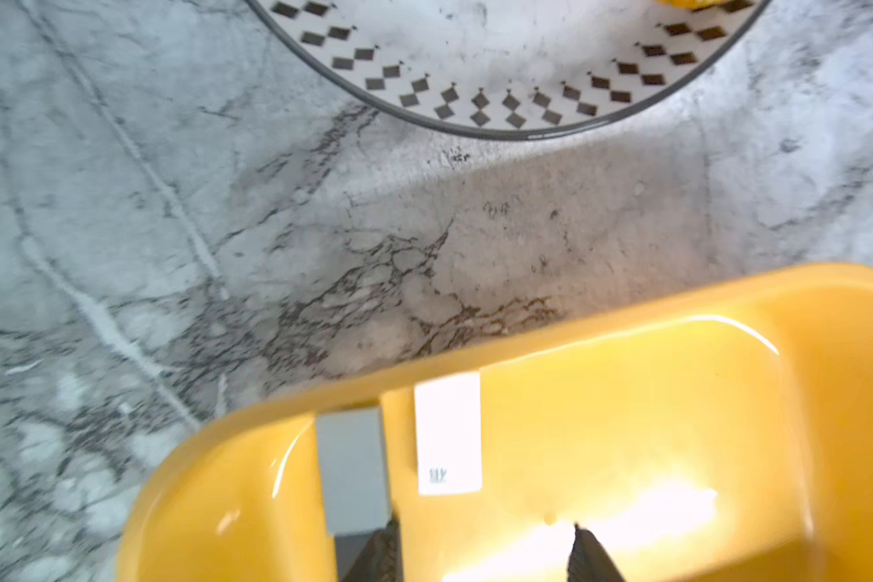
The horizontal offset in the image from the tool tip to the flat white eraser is 1 centimetre left.
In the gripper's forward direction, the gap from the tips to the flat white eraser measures 7 centimetres.
